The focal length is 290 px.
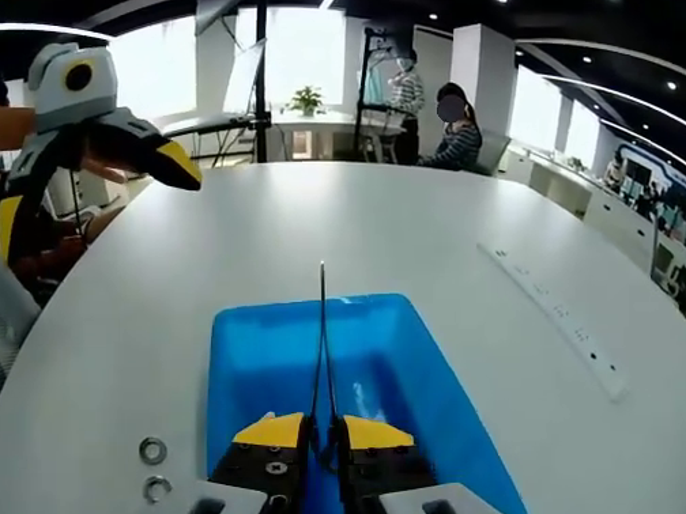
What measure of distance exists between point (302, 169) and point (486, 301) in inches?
20.17

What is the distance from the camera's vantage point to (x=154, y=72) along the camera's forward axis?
2949 millimetres

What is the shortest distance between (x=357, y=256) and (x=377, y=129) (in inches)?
78.80

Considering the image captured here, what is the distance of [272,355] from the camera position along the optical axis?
0.173m

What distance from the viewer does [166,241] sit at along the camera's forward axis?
32.5 centimetres

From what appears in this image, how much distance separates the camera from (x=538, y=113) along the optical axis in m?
3.799

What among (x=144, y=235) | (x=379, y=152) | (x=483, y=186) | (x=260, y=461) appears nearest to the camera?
(x=260, y=461)

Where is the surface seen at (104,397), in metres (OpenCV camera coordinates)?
(-0.169, 0.095, 0.132)

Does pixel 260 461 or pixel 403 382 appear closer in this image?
pixel 260 461

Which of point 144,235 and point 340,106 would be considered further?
point 340,106

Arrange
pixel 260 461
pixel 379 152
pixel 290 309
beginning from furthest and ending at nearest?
pixel 379 152
pixel 290 309
pixel 260 461

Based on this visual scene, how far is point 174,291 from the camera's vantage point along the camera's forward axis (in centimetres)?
24.2

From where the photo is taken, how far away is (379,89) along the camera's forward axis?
1652 millimetres

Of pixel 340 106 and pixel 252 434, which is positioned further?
pixel 340 106

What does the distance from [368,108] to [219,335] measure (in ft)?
6.137

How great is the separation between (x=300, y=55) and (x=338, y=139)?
191.4 centimetres

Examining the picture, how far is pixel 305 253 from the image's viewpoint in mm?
320

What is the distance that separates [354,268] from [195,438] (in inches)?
8.72

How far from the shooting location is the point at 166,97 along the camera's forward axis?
3.236 m

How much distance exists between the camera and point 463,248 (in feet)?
1.218

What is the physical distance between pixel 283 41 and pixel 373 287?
4.338 metres

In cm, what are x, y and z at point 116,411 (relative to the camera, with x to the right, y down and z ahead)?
(-15.2, 10.0, 12.7)

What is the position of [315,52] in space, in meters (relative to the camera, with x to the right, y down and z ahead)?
(-0.341, -2.967, 3.359)
